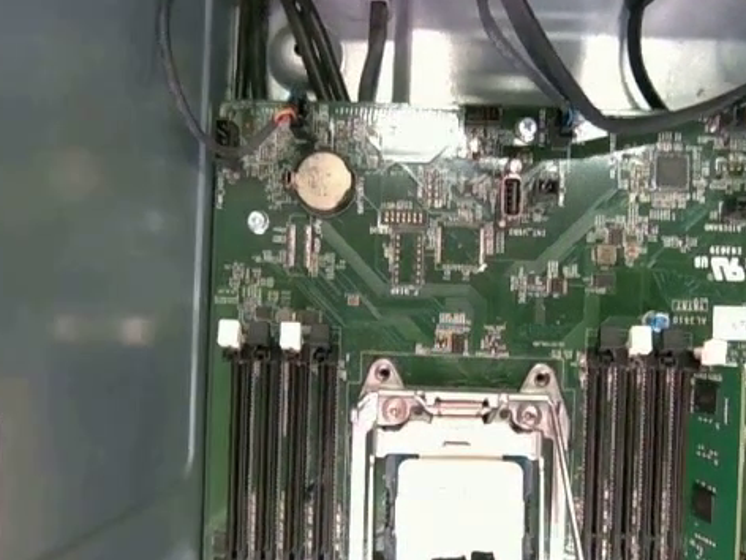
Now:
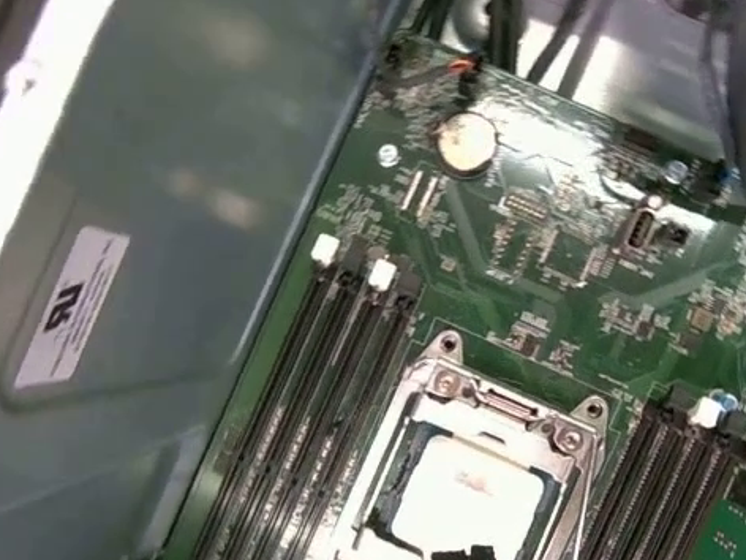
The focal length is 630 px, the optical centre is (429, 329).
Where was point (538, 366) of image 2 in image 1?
[473, 359]
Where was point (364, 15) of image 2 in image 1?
[172, 108]
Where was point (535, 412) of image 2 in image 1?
[486, 403]
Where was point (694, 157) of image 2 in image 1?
[540, 108]
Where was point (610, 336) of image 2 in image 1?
[529, 304]
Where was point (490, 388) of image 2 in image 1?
[436, 397]
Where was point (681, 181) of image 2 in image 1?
[535, 135]
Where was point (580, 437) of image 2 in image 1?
[537, 409]
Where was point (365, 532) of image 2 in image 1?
out of view
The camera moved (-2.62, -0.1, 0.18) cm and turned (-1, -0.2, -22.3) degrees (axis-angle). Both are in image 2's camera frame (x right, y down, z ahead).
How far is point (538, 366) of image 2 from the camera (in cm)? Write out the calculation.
Match in image 1: (473, 359)
Lens distortion: small
With the camera's turn undone = (473, 359) rotated by (1, 0.2, 22.3) degrees = (463, 363)
Parallax in x = 463 − 538 = -75 px
Pixels from centre = 463 − 429 = 34 px
Depth = (focal length × move right − pixels from centre × move ahead) ÷ parallax = (630 × (-2.62) − 34 × 0.18) ÷ (-75) = (-1650.6 − 6.12) ÷ (-75) = -1656.72 ÷ (-75) = 22.1 cm
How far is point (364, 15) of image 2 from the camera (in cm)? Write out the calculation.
Match in image 1: (172, 108)
Lens distortion: small
With the camera's turn undone = (172, 108) rotated by (1, 0.2, 22.3) degrees = (278, 15)
Parallax in x = 278 − 364 = -86 px
Pixels from centre = 278 − 429 = -151 px
Depth = (focal length × move right − pixels from centre × move ahead) ÷ parallax = (630 × (-2.62) − (-151) × 0.18) ÷ (-86) = (-1650.6 − (-27.18)) ÷ (-86) = -1623.42 ÷ (-86) = 18.9 cm
